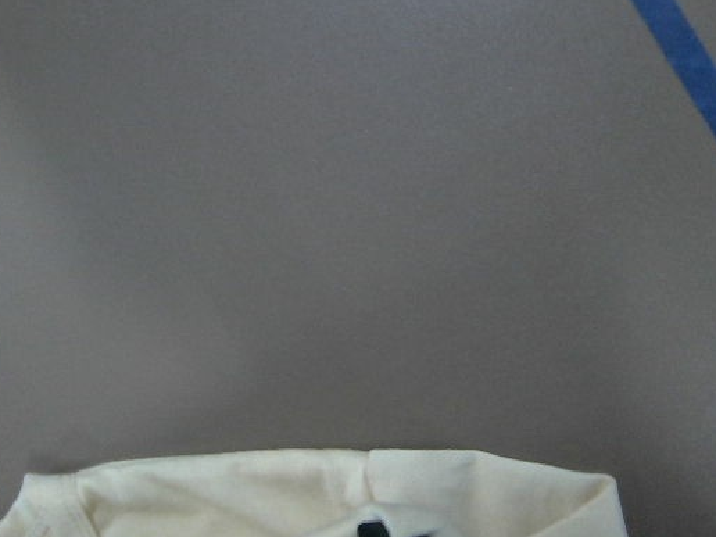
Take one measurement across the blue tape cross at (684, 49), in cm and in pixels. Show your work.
Actual size ~ 1.0 cm
Edges: (667, 60), (699, 41)
Size in the image = sqrt((699 - 667)**2 + (60 - 41)**2) = 37 px
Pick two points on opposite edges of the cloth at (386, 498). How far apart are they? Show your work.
Actual size ~ 21.6 cm
Edges: (15, 498), (618, 498)
Size in the image = 618 - 15 = 603 px
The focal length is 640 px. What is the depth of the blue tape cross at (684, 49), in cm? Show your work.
Depth = focal length * actual size / size in the image = 640 * 1.0 / 37 = 17.3 cm
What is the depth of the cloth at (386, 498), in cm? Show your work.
Depth = focal length * actual size / size in the image = 640 * 21.6 / 603 = 22.9 cm
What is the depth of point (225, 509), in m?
0.224
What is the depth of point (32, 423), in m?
0.249
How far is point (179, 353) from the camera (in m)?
0.232
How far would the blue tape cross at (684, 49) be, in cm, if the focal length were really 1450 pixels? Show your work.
Depth = focal length * actual size / size in the image = 1450 * 1.0 / 37 = 39.2 cm
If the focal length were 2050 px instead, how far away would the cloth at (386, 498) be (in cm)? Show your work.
Depth = focal length * actual size / size in the image = 2050 * 21.6 / 603 = 73.4 cm
